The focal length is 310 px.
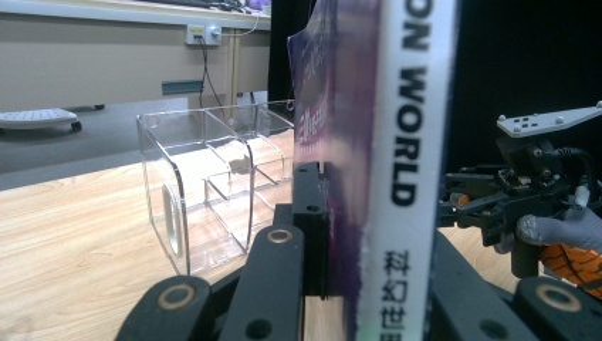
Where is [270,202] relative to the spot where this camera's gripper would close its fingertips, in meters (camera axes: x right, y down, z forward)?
(-0.057, 0.041, 0.359)

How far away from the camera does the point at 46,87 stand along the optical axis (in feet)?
3.965

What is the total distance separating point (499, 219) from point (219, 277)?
28.2cm

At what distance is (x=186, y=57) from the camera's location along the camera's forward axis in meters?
1.495

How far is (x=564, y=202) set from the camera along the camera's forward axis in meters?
0.261

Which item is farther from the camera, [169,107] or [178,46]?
[169,107]

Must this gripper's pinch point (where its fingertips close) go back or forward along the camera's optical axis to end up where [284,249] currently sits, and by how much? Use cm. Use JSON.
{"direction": "back", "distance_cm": 4.3}

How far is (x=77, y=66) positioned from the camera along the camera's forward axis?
48.71 inches

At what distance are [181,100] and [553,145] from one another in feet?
7.902

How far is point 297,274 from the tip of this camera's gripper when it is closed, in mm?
55

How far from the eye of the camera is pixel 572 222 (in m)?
0.257

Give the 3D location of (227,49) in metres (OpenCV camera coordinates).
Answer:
(-0.385, -0.636, 1.607)

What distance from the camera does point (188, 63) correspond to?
1513 mm

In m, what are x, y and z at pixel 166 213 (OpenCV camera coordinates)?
(-0.136, 0.044, 0.311)

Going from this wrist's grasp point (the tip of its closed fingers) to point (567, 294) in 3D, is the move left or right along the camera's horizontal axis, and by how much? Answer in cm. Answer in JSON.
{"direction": "right", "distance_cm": 4.1}

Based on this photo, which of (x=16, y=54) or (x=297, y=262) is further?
(x=16, y=54)

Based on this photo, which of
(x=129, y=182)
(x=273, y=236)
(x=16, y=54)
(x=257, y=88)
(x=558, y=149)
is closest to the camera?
(x=273, y=236)

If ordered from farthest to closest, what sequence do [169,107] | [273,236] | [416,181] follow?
[169,107] > [273,236] > [416,181]

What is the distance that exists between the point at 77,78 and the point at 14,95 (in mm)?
213

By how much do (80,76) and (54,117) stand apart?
0.577 metres

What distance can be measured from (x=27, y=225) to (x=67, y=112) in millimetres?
1694

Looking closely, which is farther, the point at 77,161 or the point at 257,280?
the point at 77,161

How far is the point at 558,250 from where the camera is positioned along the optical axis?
0.283 metres

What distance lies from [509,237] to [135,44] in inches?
59.73

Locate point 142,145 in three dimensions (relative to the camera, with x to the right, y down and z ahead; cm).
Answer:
(-18.0, -2.8, 34.8)

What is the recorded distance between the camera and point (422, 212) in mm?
47

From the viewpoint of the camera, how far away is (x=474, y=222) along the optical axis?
26.8 centimetres
